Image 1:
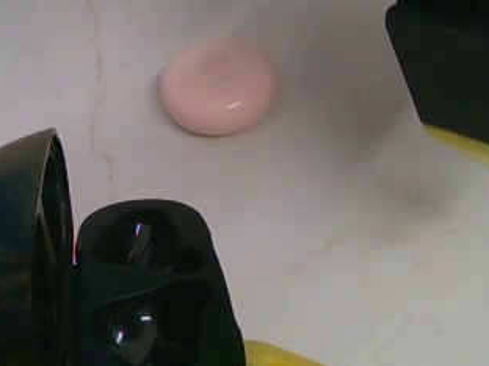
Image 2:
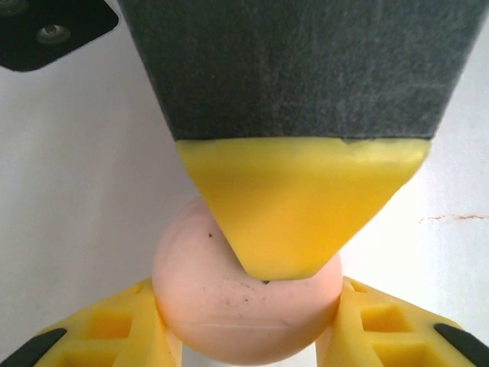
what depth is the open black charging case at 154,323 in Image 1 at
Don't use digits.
Eight centimetres
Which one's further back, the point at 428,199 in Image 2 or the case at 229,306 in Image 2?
The point at 428,199 in Image 2
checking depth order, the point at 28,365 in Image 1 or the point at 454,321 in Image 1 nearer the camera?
The point at 28,365 in Image 1
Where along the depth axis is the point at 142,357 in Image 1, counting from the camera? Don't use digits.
Eight centimetres
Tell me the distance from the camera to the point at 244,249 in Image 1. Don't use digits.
Twenty-three centimetres
